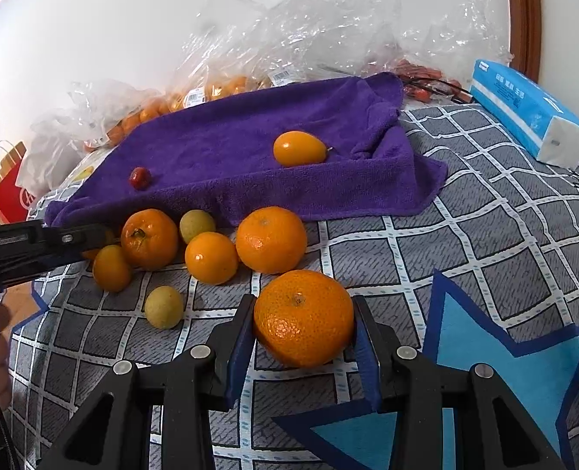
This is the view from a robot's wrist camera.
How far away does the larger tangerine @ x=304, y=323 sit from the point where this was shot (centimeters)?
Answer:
Approximately 9.0 centimeters.
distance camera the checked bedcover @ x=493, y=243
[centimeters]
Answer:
I'd say 12.3 centimeters.
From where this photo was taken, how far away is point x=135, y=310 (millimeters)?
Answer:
Maybe 153 millimeters.
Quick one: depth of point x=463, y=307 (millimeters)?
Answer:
Approximately 111 millimeters.
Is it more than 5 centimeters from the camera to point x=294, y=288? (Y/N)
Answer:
Y
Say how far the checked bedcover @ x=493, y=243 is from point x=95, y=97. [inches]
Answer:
My estimate is 21.3 inches.
